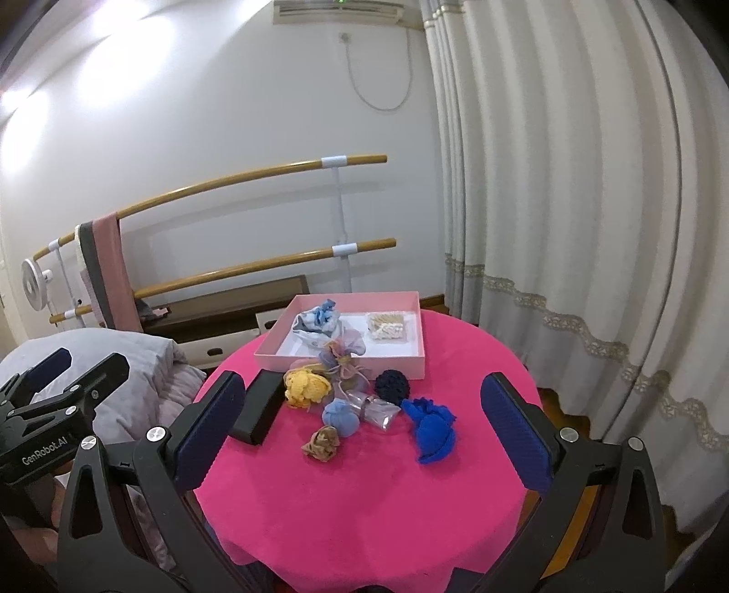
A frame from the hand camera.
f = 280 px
Question: distance from camera to the surface at 369,216, in mm? Reply in plain English.
Answer: The distance between the lens and the surface at 369,216 is 1761 mm.

Question: distance from camera to the surface at 297,56, in mm? Reply in plain English.
Answer: The distance between the lens and the surface at 297,56 is 1223 mm.

Question: distance from camera to the surface at 446,373, in mm? Reply in plain English.
Answer: The distance between the lens and the surface at 446,373 is 434 mm.

